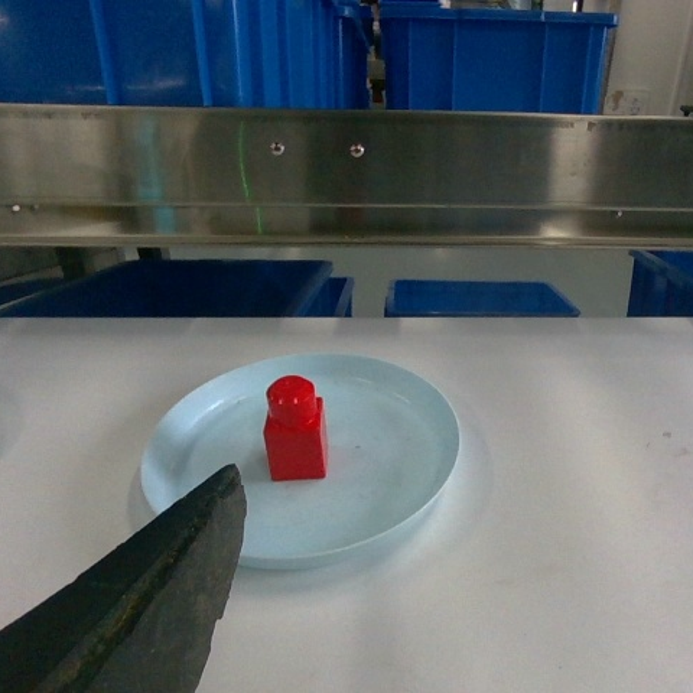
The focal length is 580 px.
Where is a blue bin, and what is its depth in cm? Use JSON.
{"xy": [686, 285], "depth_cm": 80.1}
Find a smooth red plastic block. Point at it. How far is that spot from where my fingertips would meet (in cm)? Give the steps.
Where the fingertips would meet: pixel (486, 487), depth ≈ 10.1 cm
Smooth red plastic block: pixel (295, 429), depth ≈ 31.6 cm
Ahead = object depth - fingertip depth = 31.6 - 10.1 = 21.5 cm
Right of the fingertips ≈ -8.5 cm
Down from the fingertips ≈ 1.7 cm
Straight-line distance = sqrt(ahead^2 + right^2 + down^2) = sqrt(21.5^2 + (-8.5)^2 + 1.7^2) = 23.2 cm
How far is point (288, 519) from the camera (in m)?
0.312
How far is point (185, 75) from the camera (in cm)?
39.2
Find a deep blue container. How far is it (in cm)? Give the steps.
Pixel: (519, 61)
Edge pixels: (383, 54), (607, 59)
Size in the image = sqrt((607 - 383)^2 + (59 - 54)^2) = 224 px
Actual size ≈ 32.8 cm
Depth = focal length * actual size / size in the image = 580 * 32.8 / 224 = 84.9 cm
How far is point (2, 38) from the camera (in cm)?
38.3
